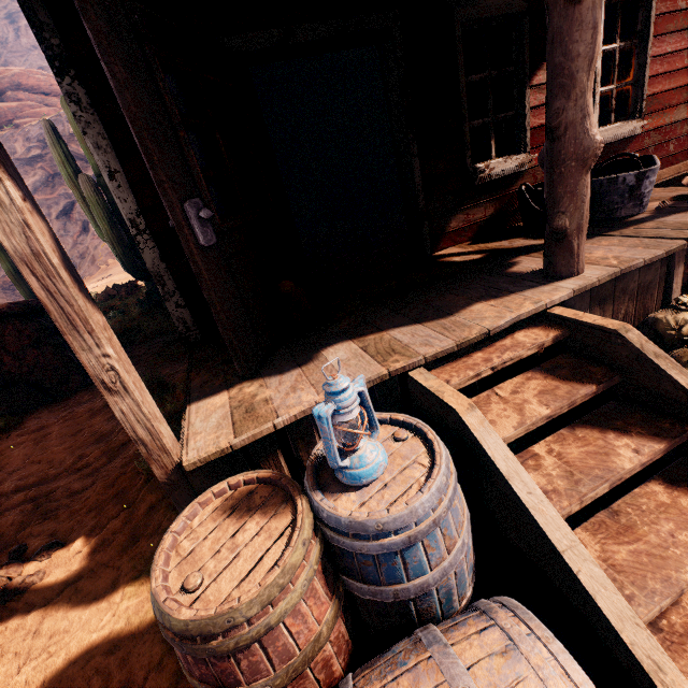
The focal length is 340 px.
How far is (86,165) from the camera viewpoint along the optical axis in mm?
26500

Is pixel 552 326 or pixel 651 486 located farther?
pixel 552 326

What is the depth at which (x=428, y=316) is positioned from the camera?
267 centimetres

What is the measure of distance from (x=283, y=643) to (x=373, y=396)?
1.60 metres

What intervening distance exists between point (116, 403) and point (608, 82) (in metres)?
8.57

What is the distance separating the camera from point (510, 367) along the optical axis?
102 inches

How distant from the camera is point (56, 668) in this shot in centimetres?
189

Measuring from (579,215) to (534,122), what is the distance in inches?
99.1

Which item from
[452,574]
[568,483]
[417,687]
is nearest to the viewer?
[417,687]

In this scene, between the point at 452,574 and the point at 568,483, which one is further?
the point at 568,483

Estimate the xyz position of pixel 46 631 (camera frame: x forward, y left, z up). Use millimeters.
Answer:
(2088, 1804, -1745)

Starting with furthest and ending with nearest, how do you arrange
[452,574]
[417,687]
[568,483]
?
[568,483], [452,574], [417,687]

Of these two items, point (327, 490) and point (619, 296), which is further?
point (619, 296)

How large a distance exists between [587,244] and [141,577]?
4.46 m

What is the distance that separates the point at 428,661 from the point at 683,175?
7809 millimetres

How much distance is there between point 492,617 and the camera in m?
1.20

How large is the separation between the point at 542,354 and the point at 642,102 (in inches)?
178

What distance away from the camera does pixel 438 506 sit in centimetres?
128

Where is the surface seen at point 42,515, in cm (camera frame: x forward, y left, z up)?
(307, 269, -153)

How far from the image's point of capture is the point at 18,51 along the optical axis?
173 ft

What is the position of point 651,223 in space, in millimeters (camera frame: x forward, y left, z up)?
(3279, -2936, 1153)

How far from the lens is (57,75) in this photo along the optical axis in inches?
100

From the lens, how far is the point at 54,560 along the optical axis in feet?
8.50
